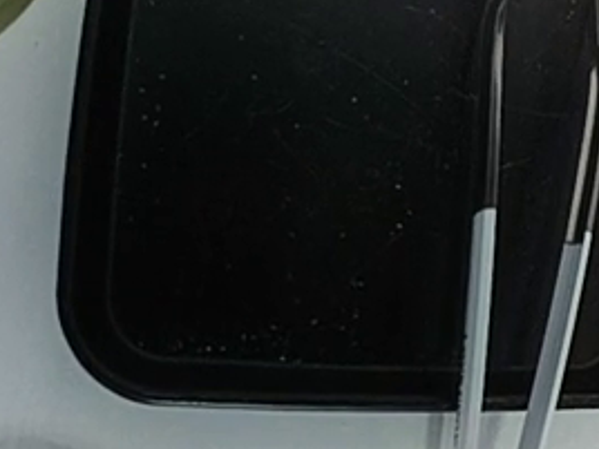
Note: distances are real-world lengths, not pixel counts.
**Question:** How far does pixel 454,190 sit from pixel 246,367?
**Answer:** 10.9 cm

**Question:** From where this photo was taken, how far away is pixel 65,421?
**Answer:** 27.8 cm

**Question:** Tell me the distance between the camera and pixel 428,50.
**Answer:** 31.6 cm

